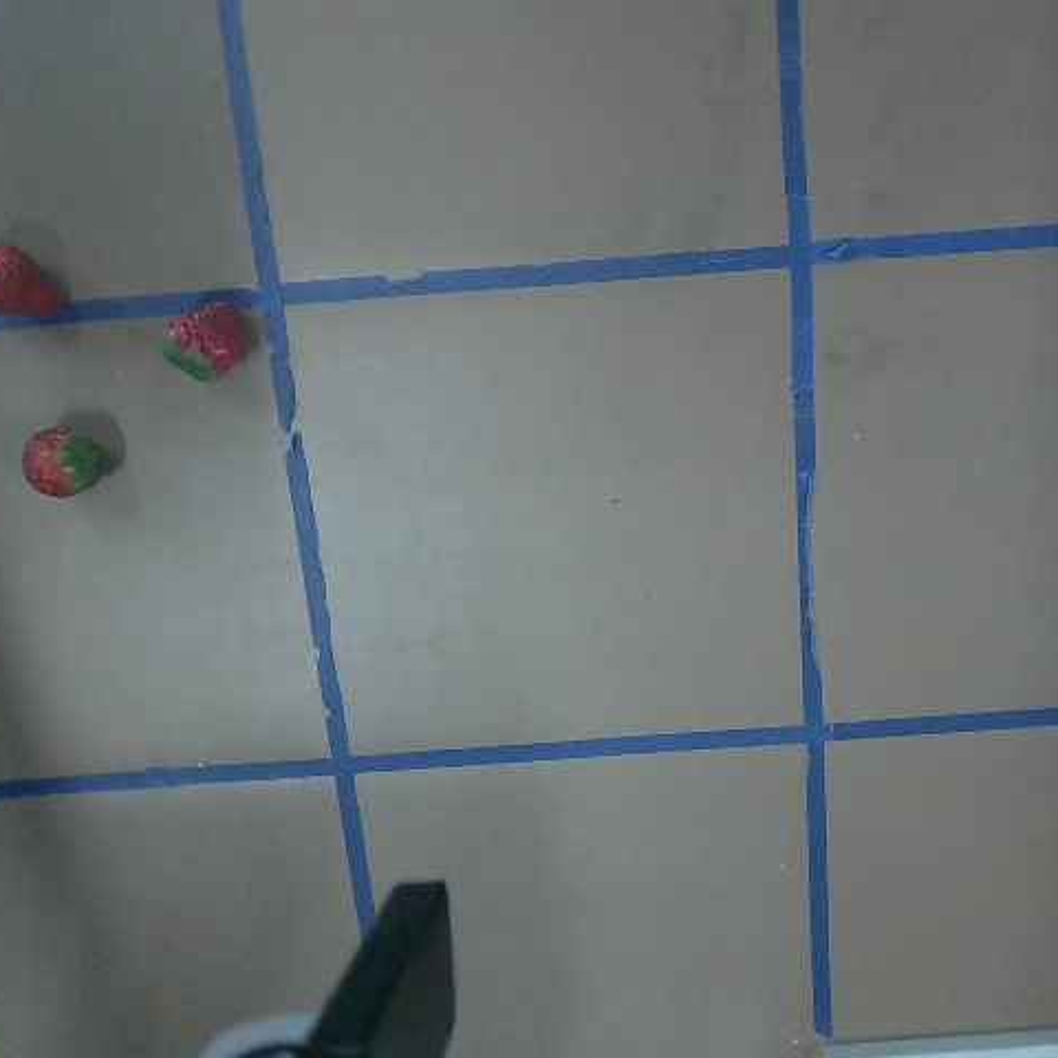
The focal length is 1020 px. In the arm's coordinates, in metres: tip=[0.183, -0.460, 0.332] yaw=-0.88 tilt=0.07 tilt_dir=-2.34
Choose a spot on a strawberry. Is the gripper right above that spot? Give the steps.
Strawberry: pixel (9, 285)
Where the gripper would land: (703, 532)
Gap right in the picture ≈ -0.299 m
Gap up in the picture ≈ 0.124 m
Picture right, in the arm's axes = (cos(yaw), sin(yaw)) = (cos(-0.88), sin(-0.88)) = (0.637, -0.771)
Picture up, in the arm's axes = (-sin(yaw), cos(yaw)) = (0.771, 0.637)
Move = gap right × picture right + gap up × picture up = -0.299 × (0.637, -0.771) + 0.124 × (0.771, 0.637) = (-0.095, 0.310) m
Target = tip + move = (0.183, -0.460) + (-0.095, 0.310) = (0.088, -0.150) m
Distance to move = √((-0.095)² + 0.310²) = 0.324 m
Lined up (within 0.02 m)? 0.324 ≥ 0.02, so no
